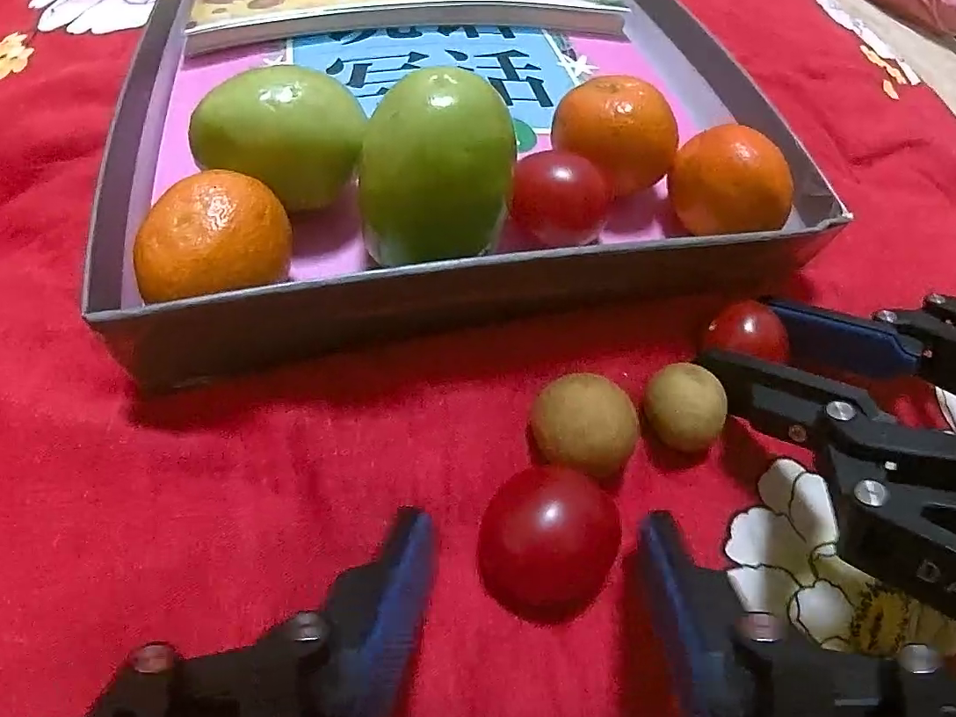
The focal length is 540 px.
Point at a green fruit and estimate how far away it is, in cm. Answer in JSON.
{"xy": [442, 148], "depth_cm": 10.3}
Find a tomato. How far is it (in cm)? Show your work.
Location: (549, 536)
Opposite edges: (484, 512), (608, 572)
Span in the image = √((608 - 484)² + (572 - 512)²) = 138 px
True span ≈ 3.1 cm
Distance from the camera = focal length · true span / span in the image = 540 · 3.1 / 138 = 12.1 cm
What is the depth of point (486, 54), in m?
0.19
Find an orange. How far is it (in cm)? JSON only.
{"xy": [217, 231], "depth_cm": 9.5}
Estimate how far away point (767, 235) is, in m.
0.14
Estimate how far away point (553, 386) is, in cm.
13.0
